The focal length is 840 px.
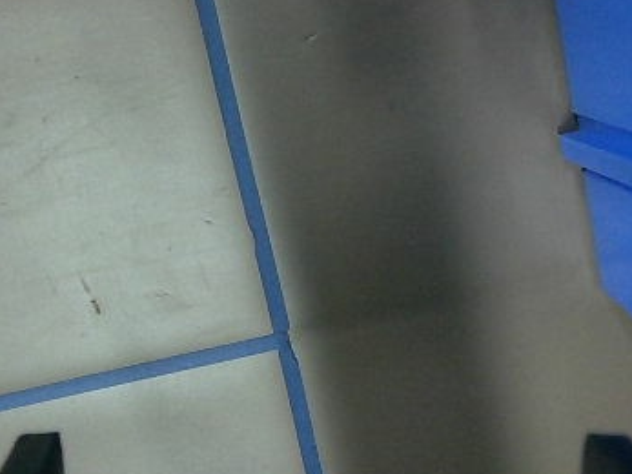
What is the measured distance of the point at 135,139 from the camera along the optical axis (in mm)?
456

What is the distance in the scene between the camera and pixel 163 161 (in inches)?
18.11

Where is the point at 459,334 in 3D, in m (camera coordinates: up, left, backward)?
(-0.055, -0.082, -0.498)

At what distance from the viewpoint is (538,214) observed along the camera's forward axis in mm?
482

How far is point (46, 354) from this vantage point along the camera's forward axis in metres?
0.485

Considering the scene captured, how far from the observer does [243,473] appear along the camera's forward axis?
51.2cm

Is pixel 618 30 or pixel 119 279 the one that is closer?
pixel 618 30

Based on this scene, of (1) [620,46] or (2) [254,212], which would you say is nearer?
(1) [620,46]

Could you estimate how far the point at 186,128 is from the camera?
45.6cm

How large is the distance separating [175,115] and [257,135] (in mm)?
46

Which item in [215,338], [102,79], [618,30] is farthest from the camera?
[215,338]

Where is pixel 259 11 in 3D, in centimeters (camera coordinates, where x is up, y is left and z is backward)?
(12.0, 3.0, -44.3)

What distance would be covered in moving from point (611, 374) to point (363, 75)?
8.89 inches

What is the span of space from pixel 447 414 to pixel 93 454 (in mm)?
211

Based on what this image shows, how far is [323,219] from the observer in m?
0.475

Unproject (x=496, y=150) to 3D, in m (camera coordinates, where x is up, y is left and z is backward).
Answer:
(0.048, -0.098, -0.471)

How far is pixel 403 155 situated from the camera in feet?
1.537

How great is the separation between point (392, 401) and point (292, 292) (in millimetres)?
89

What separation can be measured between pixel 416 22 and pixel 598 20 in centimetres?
9.2

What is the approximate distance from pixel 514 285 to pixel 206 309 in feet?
0.575

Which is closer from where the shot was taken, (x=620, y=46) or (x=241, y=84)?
(x=620, y=46)

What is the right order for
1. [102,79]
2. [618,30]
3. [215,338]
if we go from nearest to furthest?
1. [618,30]
2. [102,79]
3. [215,338]

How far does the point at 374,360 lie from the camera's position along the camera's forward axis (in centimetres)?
49.9
